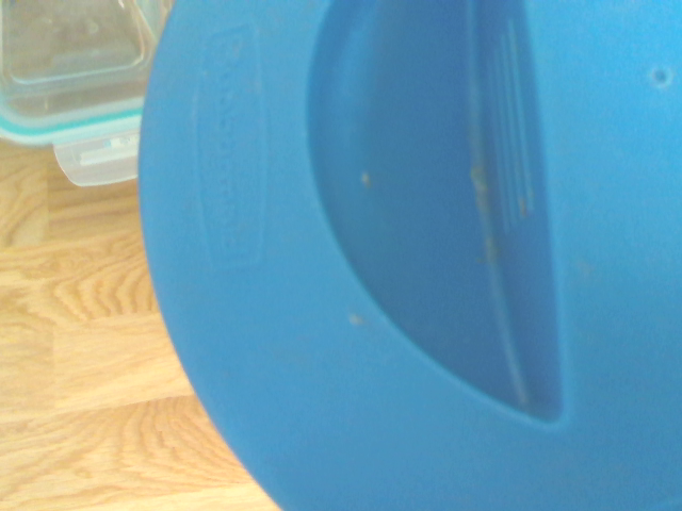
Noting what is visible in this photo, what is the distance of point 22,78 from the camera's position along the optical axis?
0.352m

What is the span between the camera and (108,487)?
0.351 metres

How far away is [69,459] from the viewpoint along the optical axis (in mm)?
355

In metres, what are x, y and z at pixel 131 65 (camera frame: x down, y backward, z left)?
(-0.100, -0.352, 0.114)

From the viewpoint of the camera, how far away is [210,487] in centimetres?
35.0

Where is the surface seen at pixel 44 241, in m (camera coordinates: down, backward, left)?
(-0.005, -0.384, 0.176)

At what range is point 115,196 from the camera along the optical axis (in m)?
0.390

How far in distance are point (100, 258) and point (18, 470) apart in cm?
12.3

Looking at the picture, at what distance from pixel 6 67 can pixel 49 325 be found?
5.66 inches

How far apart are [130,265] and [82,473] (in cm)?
11.6

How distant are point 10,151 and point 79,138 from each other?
0.296 ft

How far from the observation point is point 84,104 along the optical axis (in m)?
0.340

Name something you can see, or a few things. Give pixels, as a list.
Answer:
- blue lid (427, 267)

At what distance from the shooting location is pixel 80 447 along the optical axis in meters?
0.356

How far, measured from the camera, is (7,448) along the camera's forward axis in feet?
1.171
